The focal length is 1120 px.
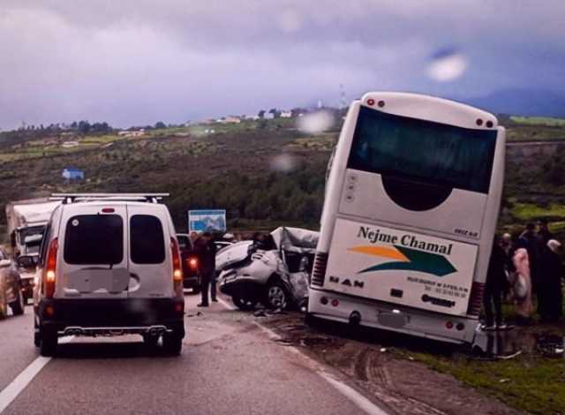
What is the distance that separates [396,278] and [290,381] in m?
4.50

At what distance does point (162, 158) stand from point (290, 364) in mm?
64818

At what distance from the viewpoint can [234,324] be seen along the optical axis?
2039 cm

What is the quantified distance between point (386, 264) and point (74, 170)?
5144 cm

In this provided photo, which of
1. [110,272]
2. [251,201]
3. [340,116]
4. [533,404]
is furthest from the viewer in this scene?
[340,116]

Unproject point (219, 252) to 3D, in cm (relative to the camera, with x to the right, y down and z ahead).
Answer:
(-165, 119, 2919)

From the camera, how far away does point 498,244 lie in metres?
21.3

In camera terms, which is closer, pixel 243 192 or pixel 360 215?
pixel 360 215

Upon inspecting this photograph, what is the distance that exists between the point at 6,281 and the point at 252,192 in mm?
32850

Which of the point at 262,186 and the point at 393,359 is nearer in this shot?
the point at 393,359

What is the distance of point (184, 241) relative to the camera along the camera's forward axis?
32812mm

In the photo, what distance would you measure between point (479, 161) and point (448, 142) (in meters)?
0.53

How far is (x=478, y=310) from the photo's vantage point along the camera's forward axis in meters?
16.3

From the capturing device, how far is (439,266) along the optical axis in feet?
53.4

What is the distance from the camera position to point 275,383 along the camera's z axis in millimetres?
12102

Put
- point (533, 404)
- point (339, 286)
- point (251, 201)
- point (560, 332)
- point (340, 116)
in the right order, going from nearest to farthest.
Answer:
point (533, 404) < point (339, 286) < point (560, 332) < point (251, 201) < point (340, 116)

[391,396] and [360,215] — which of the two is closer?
[391,396]

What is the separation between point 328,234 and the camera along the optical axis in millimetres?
16484

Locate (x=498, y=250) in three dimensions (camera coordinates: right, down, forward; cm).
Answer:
(395, 78, 2044)

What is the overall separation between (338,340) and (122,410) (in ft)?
26.3

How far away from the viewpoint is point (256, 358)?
1457 centimetres

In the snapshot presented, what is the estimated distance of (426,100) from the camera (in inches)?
651

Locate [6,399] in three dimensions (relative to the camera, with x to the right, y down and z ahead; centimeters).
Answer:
(-267, 186, 1080)
